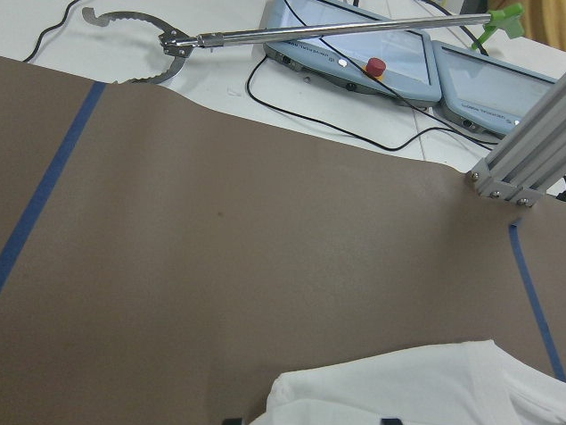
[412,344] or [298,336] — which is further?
[412,344]

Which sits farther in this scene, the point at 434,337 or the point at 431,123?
the point at 431,123

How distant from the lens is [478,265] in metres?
0.359

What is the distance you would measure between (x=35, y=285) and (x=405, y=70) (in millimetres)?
624

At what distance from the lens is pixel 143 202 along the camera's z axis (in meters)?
0.301

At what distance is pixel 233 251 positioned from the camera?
298mm

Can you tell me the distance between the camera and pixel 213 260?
0.289 m

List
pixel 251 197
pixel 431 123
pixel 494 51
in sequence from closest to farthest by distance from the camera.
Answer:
pixel 251 197 → pixel 431 123 → pixel 494 51

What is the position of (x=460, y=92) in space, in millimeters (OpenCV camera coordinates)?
(296, -200, 693)

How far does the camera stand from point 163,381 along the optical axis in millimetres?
233

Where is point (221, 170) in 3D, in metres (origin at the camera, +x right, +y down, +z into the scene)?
(-0.050, -0.034, 0.340)

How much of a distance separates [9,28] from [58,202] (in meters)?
0.384

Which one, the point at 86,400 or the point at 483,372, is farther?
the point at 483,372

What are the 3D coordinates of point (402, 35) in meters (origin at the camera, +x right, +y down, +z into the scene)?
(0.217, -0.321, 0.755)

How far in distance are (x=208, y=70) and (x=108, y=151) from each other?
12.08 inches

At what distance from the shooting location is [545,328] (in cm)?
33.8

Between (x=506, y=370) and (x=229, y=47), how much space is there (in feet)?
1.803

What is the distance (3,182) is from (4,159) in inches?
0.83

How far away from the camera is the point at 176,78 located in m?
0.555

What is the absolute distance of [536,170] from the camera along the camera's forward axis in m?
0.380

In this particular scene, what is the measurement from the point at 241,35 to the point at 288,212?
358 millimetres

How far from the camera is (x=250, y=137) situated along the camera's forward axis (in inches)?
14.73

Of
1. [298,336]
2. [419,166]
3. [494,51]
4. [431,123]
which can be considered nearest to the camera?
[298,336]
